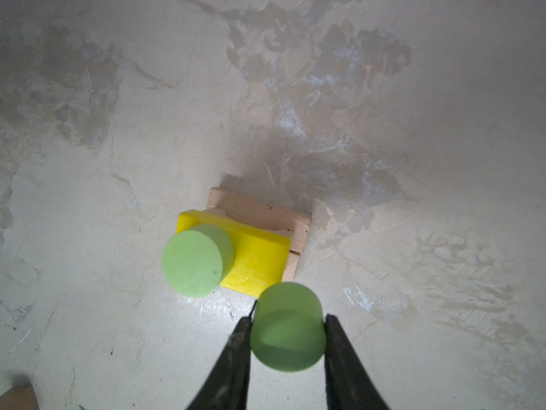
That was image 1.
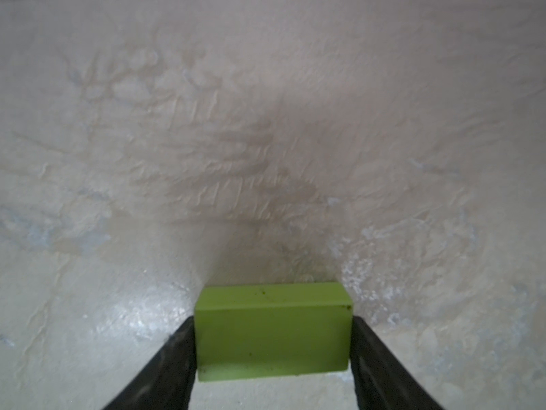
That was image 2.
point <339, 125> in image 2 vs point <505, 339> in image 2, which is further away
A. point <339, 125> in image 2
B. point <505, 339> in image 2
B
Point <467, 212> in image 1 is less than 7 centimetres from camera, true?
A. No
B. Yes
A
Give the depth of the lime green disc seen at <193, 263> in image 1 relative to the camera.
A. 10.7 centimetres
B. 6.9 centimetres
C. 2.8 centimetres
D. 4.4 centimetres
A
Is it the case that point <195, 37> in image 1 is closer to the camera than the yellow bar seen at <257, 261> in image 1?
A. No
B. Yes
A
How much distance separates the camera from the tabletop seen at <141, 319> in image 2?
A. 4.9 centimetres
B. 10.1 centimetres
B
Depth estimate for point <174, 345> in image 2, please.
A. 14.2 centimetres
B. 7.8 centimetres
B
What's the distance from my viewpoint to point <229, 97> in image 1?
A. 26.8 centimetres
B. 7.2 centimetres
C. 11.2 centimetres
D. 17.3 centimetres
D
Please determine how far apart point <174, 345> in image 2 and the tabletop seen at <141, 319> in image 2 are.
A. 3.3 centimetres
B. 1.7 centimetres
A
